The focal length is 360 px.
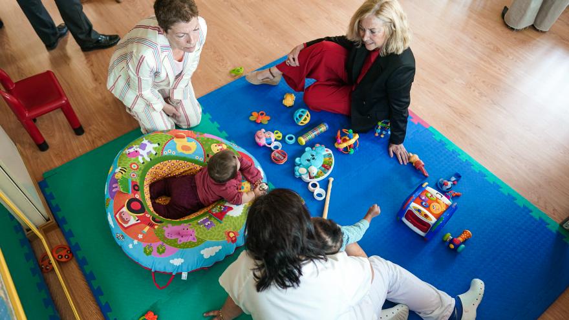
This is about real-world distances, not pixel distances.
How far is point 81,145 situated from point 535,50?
368cm

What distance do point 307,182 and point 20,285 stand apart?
5.26ft

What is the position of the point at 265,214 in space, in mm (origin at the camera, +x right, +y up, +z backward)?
(-58, -165, -1094)

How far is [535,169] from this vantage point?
2.38m

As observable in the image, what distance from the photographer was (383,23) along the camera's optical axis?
1.88m

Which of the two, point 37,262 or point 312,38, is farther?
point 312,38

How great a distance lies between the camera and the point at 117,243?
193 centimetres

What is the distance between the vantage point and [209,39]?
3057 mm

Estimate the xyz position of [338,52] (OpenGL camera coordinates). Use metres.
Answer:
(0.35, 0.70, -2.32)

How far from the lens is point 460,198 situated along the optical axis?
223cm

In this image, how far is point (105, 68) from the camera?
9.25 ft

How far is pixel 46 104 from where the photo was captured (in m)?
2.16

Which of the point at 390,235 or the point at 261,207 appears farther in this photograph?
the point at 390,235

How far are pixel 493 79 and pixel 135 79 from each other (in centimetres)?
267

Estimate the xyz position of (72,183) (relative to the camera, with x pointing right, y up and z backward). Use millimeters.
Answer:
(-1305, -143, -2207)

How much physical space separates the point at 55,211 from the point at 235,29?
6.58 feet

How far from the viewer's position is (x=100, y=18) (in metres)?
3.19

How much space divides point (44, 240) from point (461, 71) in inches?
123

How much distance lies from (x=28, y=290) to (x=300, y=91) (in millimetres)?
2012

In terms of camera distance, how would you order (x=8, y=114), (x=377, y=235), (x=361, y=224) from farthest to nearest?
(x=8, y=114) > (x=377, y=235) > (x=361, y=224)

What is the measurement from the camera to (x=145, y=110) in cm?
213

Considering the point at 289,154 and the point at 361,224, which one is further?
the point at 289,154

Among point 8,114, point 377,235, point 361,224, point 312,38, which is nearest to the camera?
point 361,224
